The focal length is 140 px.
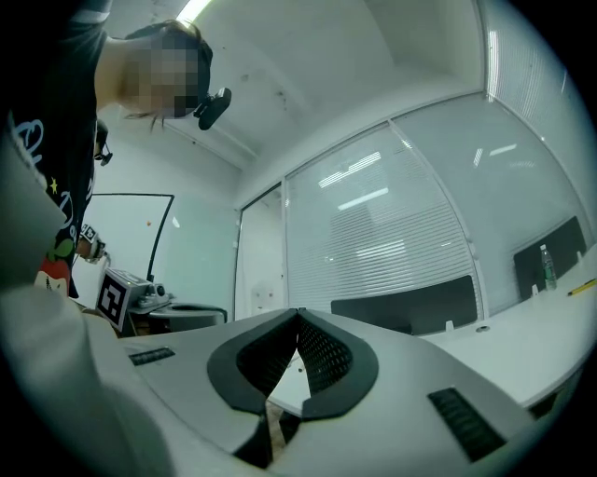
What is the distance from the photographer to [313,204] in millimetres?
1183

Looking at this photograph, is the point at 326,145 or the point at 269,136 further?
the point at 269,136

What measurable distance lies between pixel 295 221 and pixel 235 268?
103.1cm

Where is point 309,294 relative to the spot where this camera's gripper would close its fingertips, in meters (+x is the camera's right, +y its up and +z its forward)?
(0.075, -0.354, 0.846)

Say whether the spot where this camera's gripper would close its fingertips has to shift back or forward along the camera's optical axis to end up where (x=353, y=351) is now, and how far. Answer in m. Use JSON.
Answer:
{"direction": "back", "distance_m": 0.056}

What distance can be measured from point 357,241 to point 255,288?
1.266m

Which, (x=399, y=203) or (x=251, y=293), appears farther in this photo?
(x=251, y=293)

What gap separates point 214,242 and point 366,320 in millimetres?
1748

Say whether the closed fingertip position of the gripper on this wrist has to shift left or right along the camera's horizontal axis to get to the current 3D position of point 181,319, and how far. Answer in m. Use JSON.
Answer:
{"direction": "left", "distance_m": 0.141}

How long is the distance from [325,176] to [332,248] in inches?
26.58

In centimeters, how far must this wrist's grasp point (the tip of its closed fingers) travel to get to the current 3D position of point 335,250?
87.2

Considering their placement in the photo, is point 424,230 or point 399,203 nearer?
point 424,230

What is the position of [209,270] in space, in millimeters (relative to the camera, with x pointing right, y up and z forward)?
(-1050, -388, 1458)

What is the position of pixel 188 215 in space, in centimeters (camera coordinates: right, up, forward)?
(-136.1, 26.8, 146.4)

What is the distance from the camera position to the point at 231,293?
154.1 centimetres

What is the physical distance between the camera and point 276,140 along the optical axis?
1.977 meters

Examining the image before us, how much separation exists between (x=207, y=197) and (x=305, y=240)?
1661 millimetres

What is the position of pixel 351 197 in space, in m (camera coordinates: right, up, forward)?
(0.381, 0.299, 0.985)

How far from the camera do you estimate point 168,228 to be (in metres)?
1.253

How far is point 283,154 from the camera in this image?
170.3cm

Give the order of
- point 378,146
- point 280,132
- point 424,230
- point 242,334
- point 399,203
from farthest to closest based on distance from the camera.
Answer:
point 280,132 > point 378,146 > point 399,203 > point 424,230 > point 242,334

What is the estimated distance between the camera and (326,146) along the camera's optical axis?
1.258 metres

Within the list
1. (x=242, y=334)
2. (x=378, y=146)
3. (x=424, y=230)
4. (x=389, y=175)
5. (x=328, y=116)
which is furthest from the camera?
(x=328, y=116)

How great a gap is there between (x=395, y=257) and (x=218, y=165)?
2737 millimetres

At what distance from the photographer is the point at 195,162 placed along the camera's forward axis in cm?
178.2

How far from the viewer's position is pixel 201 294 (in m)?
1.314

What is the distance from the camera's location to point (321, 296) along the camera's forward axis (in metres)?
0.893
